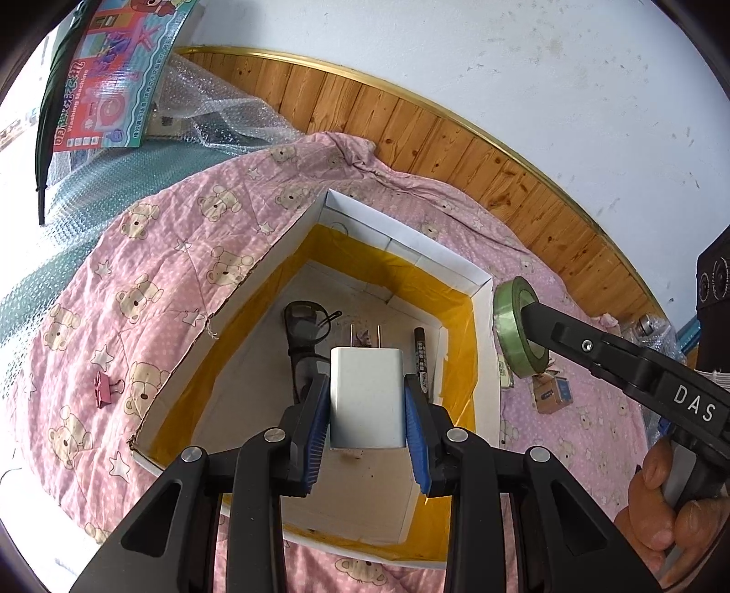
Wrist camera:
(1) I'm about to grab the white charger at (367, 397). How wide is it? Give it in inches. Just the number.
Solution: 1.2
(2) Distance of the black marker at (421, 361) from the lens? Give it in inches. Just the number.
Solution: 13.5
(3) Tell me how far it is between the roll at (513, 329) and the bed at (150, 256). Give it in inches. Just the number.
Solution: 15.7
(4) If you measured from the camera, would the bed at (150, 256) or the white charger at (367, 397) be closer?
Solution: white charger
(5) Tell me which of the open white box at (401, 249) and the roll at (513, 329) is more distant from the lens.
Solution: open white box
